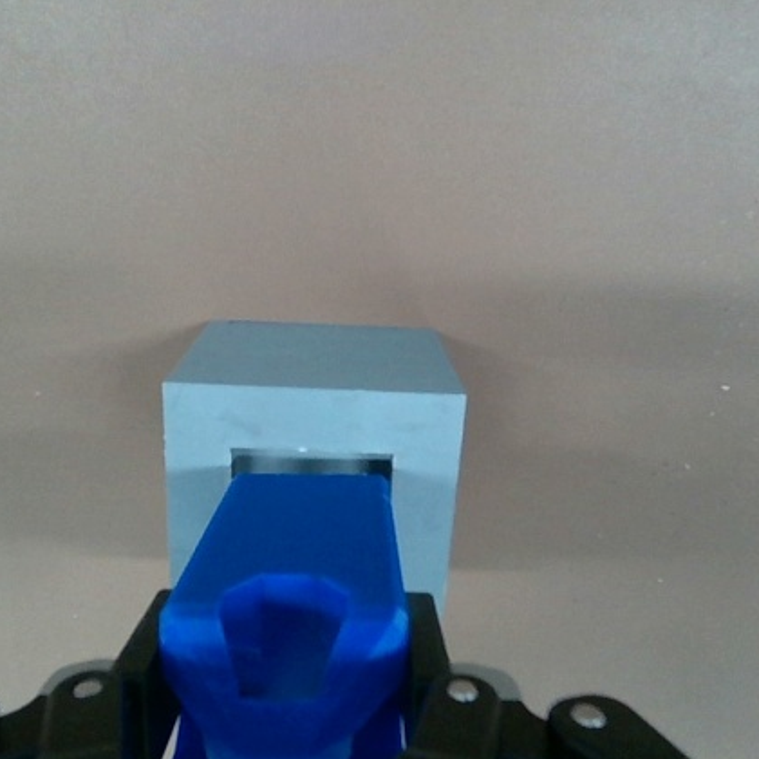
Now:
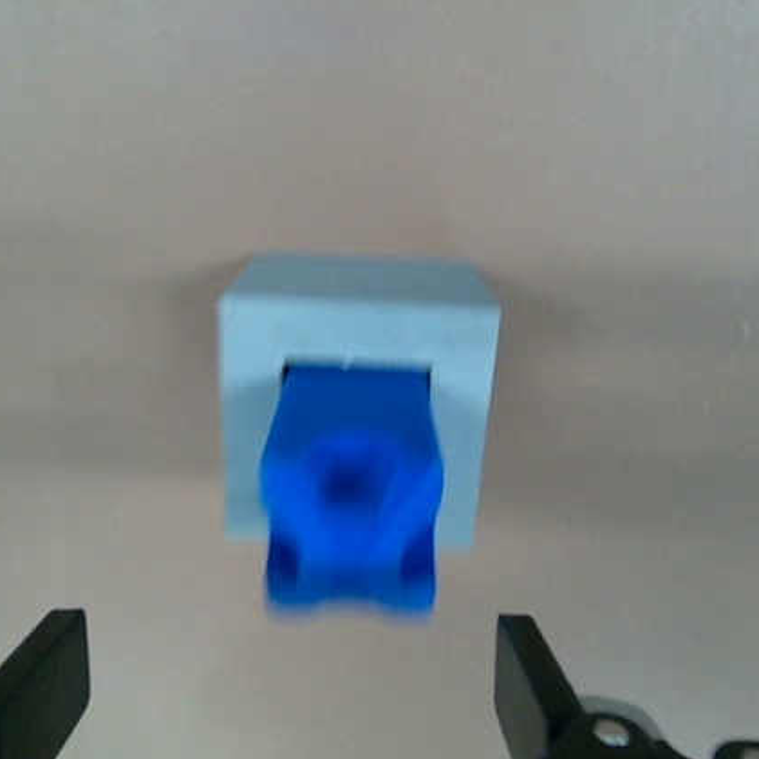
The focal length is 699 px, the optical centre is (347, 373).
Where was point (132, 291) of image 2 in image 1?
[76, 365]
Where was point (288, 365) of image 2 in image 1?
[236, 457]
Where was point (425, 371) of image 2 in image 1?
[386, 460]
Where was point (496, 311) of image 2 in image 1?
[461, 395]
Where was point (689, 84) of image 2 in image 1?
[655, 137]
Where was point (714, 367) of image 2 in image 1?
[693, 426]
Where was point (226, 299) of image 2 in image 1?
[170, 386]
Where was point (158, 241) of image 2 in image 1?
[102, 312]
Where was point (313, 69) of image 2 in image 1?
[261, 130]
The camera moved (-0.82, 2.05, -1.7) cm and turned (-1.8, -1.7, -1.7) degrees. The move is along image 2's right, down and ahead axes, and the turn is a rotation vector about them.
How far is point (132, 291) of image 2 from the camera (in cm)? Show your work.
Match in image 1: (76, 365)
Lens distortion: small
With the camera's turn undone = (76, 365) rotated by (1.8, 1.7, 1.7) degrees = (100, 336)
Disparity in y = 336 - 291 = 45 px
Pixels from centre = 336 - 373 = -37 px
Depth = (focal length * move down - pixels from centre * move ahead) / disparity = (699 * 2.05 - (-37) * (-1.7)) / 45 = (1432.95 - 62.9) / 45 = 1370.05 / 45 = 30.4 cm
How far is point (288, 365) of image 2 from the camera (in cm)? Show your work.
Match in image 1: (236, 457)
Lens distortion: small
With the camera's turn undone = (236, 457) rotated by (1.8, 1.7, 1.7) degrees = (255, 431)
Disparity in y = 431 - 365 = 66 px
Pixels from centre = 431 - 373 = 58 px
Depth = (focal length * move down - pixels from centre * move ahead) / disparity = (699 * 2.05 - 58 * (-1.7)) / 66 = (1432.95 - (-98.6)) / 66 = 1531.55 / 66 = 23.2 cm
